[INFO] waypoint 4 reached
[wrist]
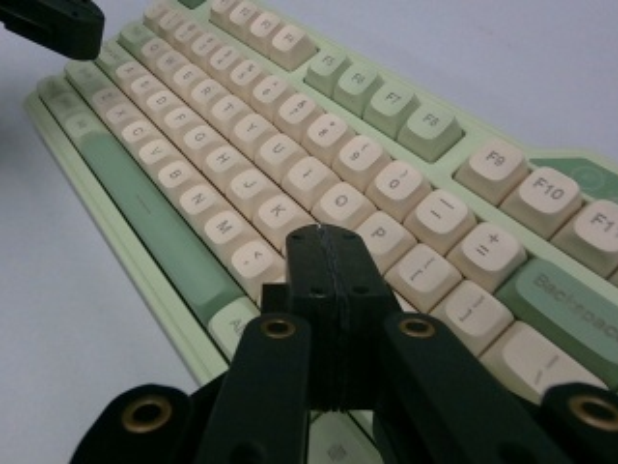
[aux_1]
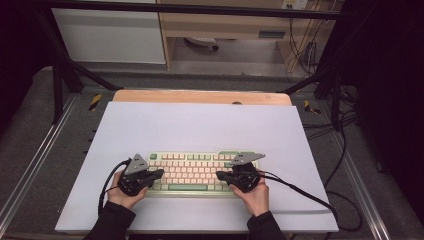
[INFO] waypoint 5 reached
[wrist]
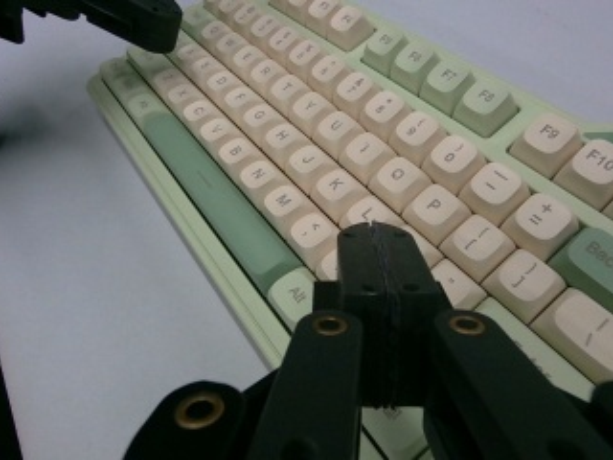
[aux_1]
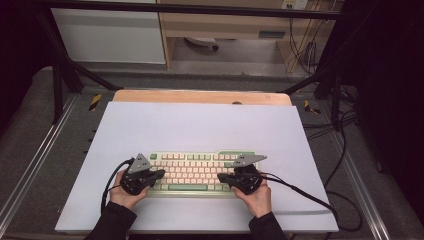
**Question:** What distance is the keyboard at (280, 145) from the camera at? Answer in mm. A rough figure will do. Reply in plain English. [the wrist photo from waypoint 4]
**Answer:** In camera coordinates, the keyboard at (280, 145) has a depth of 173 mm.

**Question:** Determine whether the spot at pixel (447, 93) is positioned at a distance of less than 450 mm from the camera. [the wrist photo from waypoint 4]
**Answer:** yes

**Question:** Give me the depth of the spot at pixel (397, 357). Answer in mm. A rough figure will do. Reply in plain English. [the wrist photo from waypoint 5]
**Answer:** From the lens, the spot at pixel (397, 357) is about 74 mm away.

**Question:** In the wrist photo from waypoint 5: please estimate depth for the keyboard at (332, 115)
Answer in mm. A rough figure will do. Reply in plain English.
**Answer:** The estimated depth of the keyboard at (332, 115) from the camera is 177 mm.

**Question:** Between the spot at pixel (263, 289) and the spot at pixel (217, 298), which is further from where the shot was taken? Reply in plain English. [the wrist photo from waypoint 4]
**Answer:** Between the spot at pixel (217, 298) and the spot at pixel (263, 289), the more distant from the lens is the spot at pixel (217, 298).

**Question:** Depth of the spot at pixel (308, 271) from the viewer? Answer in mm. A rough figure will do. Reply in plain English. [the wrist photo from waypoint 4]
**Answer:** The spot at pixel (308, 271) is at a depth of 86 mm.

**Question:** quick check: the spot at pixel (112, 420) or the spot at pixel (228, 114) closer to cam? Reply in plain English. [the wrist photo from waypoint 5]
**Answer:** Between the spot at pixel (112, 420) and the spot at pixel (228, 114), the one more in the foreground is the spot at pixel (112, 420).

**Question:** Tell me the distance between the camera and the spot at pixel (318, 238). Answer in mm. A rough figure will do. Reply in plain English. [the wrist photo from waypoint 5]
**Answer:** The spot at pixel (318, 238) lies at roughly 148 mm from the camera.

